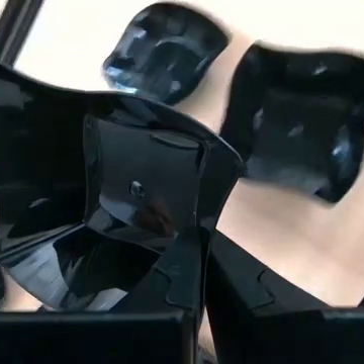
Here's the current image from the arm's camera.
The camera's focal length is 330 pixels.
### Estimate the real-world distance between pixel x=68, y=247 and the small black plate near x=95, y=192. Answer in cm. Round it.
About 3 cm.

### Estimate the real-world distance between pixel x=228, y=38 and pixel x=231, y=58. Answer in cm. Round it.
About 2 cm.

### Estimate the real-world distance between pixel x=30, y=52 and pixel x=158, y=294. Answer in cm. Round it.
About 37 cm.

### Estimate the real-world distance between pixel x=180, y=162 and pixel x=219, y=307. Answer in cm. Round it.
About 5 cm.

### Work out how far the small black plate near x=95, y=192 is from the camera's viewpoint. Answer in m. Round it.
I'd say 0.14 m.

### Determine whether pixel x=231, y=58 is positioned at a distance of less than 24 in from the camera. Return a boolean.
True

